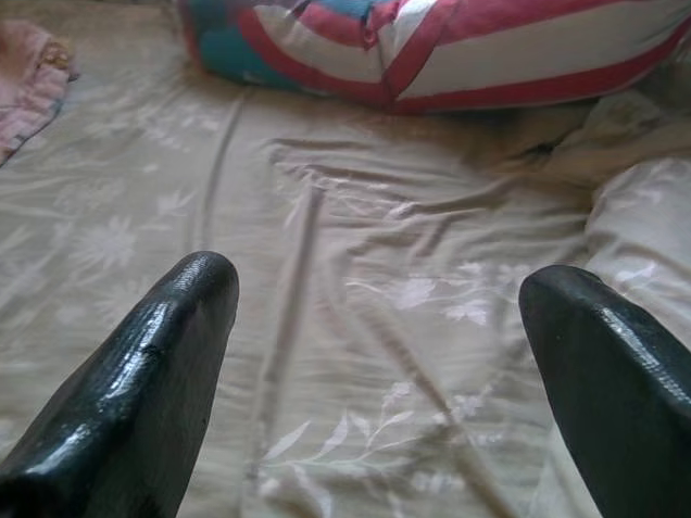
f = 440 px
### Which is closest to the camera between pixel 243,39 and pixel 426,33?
pixel 426,33

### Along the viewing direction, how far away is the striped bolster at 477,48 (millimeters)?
628

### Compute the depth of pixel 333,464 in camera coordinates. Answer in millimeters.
357

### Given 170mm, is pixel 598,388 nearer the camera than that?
yes

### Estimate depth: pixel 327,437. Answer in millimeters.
376

